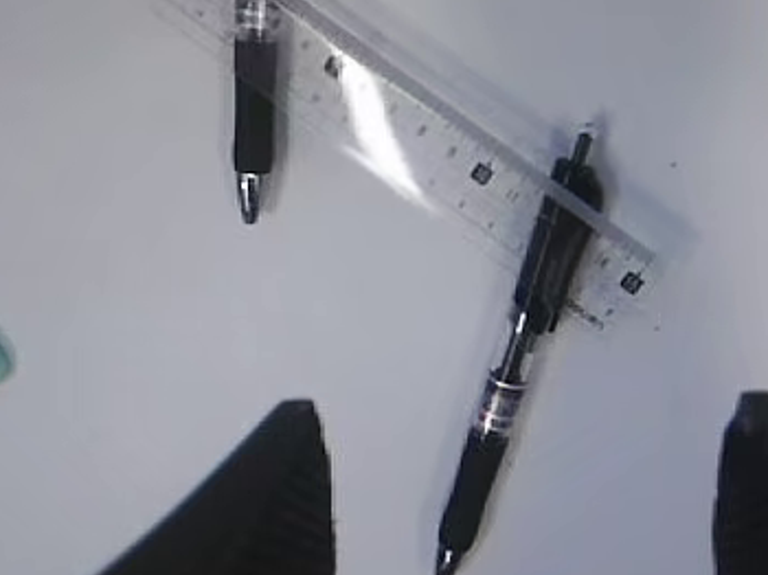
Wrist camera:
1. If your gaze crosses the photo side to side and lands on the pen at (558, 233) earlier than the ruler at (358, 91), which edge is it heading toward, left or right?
left
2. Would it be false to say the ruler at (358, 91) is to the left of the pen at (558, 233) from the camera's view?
no
